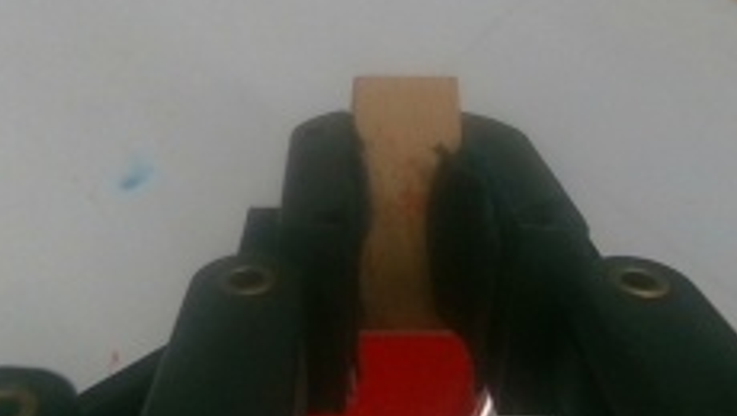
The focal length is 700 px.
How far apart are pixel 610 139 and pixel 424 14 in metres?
0.091

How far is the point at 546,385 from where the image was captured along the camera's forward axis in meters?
0.081

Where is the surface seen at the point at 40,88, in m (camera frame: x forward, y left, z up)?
(0.236, 0.115, 0.042)

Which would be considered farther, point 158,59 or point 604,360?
point 158,59

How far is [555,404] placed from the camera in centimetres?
8.0

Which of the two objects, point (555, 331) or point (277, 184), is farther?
point (277, 184)

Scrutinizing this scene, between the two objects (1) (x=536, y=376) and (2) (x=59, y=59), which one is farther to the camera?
(2) (x=59, y=59)

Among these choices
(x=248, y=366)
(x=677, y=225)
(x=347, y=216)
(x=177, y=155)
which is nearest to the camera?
(x=248, y=366)

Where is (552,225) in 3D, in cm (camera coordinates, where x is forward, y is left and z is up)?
(8.2, -2.1, -0.2)

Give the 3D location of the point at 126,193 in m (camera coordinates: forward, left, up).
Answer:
(0.226, 0.079, 0.005)

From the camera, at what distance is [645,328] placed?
67 millimetres

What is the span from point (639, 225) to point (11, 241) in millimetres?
217

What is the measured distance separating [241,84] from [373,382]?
0.391 feet

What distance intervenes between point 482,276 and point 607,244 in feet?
0.606

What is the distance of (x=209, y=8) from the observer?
268mm

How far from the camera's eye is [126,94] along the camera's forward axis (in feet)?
0.796

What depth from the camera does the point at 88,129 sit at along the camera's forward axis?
0.233 metres

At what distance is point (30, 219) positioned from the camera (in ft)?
0.706

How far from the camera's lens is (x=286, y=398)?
0.059m

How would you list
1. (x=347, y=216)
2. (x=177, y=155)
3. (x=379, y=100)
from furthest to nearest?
(x=177, y=155) → (x=379, y=100) → (x=347, y=216)

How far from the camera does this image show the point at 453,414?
0.660 feet

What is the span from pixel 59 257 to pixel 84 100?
5.9cm

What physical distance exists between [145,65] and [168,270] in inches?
3.17
